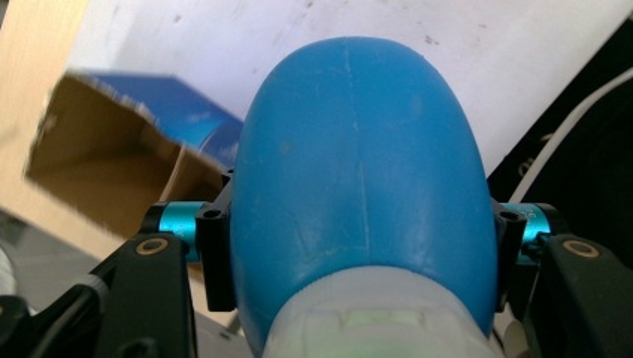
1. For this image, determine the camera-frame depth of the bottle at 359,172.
7.1 cm
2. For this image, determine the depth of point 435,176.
7.2 cm
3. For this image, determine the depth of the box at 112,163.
33.4 cm
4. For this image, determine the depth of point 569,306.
6.1 cm
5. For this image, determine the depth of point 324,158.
7.3 cm
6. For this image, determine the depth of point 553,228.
8.7 cm
